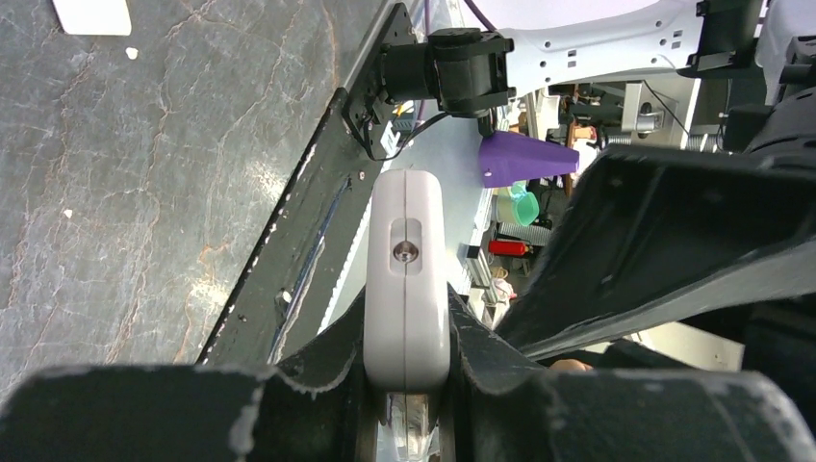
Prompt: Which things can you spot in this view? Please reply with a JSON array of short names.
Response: ["pale grey object in the gripper", "dark gripper jaws", "grey marble-patterned surface", "white and black robot arm", "purple object", "green container", "red object", "cables"]

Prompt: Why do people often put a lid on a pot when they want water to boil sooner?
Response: The lid traps heat and steam, so the water warms up faster.

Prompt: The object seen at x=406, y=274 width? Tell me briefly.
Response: About 1.6 centimetres across.

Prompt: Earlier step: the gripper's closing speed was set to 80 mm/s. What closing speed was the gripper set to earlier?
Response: The gripper's closing speed was set to 80 mm/s.

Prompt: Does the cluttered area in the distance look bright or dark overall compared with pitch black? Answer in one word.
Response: Bright

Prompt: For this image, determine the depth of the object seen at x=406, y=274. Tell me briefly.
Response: That's 8.1 centimetres.

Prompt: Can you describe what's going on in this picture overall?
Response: A gripper with dark jaws holds a smooth, pale grey object with a small round metal fitting on it, above a grey marble-patterned surface. To the right there is a white and black robot arm, and beyond it a cluttered room with a purple object, a green container and something red.

